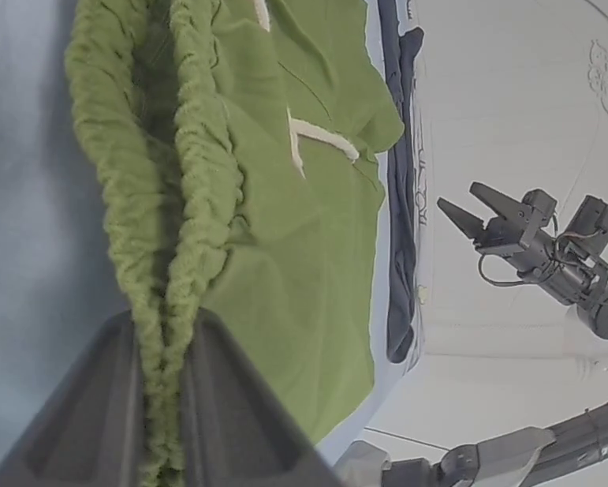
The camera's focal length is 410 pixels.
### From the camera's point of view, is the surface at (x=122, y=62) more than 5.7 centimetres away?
Yep.

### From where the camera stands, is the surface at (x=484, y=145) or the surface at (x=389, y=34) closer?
The surface at (x=389, y=34).

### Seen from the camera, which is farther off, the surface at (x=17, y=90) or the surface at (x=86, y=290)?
The surface at (x=86, y=290).

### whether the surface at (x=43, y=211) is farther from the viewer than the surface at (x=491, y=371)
Nope.

